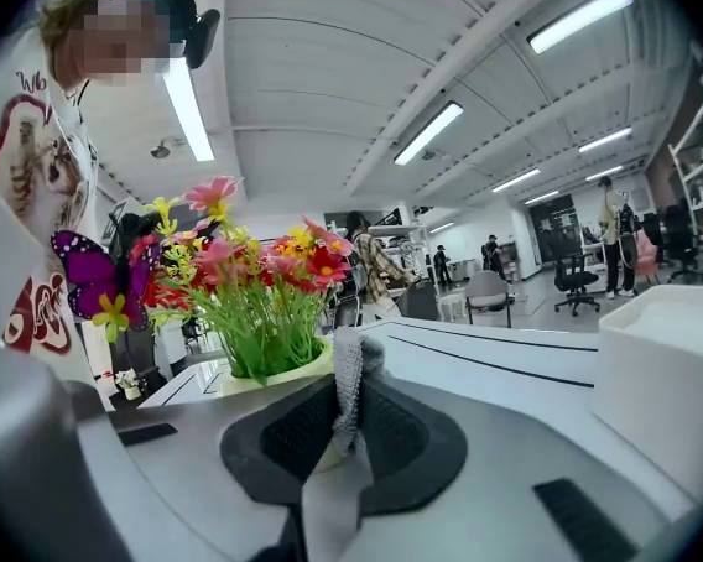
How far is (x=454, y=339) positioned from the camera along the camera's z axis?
0.299m

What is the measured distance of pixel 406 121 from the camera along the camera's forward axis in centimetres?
188.9

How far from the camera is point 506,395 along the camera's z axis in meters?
0.132

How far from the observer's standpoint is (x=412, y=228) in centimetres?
373.2

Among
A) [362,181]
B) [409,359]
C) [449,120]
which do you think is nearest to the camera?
[409,359]

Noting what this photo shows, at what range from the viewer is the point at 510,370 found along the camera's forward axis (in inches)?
6.49

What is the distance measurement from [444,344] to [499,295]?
216.3cm

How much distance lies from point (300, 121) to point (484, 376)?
276.5 cm

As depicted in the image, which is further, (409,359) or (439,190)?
(439,190)

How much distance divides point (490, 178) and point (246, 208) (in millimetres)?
5803

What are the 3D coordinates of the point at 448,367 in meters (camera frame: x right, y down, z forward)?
(0.129, 0.114, 0.220)

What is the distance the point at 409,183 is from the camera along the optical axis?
13.079 feet

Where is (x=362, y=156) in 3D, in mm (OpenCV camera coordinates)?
(182, -2091, 2811)

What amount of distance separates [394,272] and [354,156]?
7.694 feet

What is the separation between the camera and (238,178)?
2.338 metres

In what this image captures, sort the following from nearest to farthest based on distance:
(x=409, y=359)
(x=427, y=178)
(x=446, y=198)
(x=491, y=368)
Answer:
(x=491, y=368) → (x=409, y=359) → (x=427, y=178) → (x=446, y=198)

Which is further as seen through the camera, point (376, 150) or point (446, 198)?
point (446, 198)

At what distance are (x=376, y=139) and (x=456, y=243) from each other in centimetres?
360.8

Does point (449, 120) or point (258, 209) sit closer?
point (449, 120)

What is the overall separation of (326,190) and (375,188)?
3.731ft

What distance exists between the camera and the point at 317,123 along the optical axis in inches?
76.04

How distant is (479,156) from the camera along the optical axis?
280.2 cm

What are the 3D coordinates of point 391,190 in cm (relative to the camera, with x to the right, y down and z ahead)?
(95.1, -214.7, 411.9)
